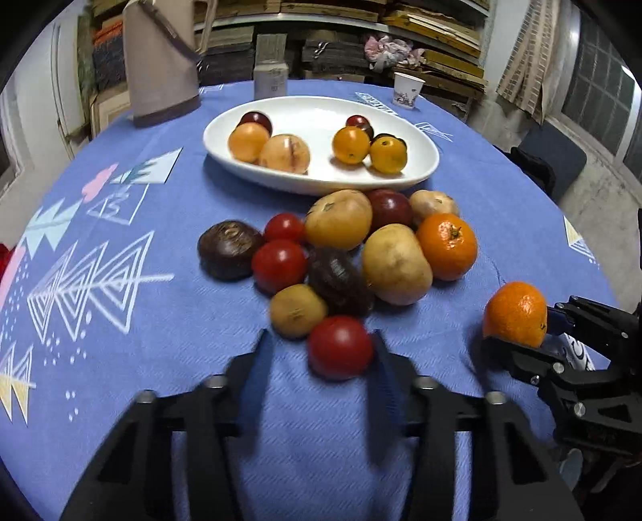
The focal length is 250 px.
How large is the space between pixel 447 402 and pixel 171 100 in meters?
0.560

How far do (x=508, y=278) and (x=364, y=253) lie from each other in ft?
0.484

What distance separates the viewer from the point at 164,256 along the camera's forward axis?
0.153 m

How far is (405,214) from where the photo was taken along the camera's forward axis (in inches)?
6.28

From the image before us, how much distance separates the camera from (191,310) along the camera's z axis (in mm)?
131

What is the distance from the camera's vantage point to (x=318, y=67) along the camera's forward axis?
1033 mm

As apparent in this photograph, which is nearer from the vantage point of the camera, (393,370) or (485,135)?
(393,370)

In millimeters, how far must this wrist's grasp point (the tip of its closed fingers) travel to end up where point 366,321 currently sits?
28

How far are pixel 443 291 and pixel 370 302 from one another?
0.237ft

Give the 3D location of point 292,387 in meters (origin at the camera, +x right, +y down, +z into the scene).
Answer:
(-0.015, 0.057, 0.113)

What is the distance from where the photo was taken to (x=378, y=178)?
0.223 metres

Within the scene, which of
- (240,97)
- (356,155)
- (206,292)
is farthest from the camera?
(240,97)

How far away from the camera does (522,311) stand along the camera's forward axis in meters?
0.099

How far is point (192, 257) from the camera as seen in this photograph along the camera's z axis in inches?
6.11

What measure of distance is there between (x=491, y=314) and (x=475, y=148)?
0.415 meters

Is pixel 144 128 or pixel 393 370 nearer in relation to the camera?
pixel 393 370

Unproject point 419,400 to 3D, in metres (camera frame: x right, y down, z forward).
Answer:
(0.033, 0.043, 0.070)

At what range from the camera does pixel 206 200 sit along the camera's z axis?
0.194 metres

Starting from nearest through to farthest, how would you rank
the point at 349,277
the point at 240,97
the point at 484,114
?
the point at 349,277 → the point at 240,97 → the point at 484,114

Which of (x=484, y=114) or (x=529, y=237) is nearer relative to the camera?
(x=529, y=237)

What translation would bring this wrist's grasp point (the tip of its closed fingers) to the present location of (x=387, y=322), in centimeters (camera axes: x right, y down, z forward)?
(3.9, -0.5, 1.0)

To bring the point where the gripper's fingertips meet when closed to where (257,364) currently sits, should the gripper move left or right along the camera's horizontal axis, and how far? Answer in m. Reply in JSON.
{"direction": "left", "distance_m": 0.026}

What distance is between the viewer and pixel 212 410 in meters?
0.061

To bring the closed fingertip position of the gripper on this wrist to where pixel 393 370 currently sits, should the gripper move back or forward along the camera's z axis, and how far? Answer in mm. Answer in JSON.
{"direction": "back", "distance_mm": 45}

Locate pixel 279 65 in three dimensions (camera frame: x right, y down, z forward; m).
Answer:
(-0.077, -0.375, 0.325)

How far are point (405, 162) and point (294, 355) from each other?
0.199 metres

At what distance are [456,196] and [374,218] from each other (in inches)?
5.96
